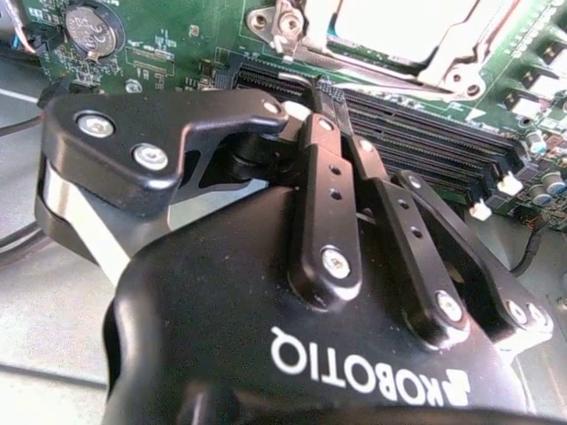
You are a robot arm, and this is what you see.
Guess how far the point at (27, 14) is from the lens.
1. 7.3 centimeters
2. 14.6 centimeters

2

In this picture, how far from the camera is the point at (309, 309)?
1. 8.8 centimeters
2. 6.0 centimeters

2

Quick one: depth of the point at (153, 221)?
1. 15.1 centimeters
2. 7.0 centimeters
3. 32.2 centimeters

2

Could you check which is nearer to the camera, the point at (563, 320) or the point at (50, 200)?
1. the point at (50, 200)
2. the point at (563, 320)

1

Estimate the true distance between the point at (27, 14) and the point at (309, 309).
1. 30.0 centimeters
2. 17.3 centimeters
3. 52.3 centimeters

2

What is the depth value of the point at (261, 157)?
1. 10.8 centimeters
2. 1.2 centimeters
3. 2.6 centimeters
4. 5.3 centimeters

1

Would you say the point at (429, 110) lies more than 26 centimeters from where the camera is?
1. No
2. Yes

1

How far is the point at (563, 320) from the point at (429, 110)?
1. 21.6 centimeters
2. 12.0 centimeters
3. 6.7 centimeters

2

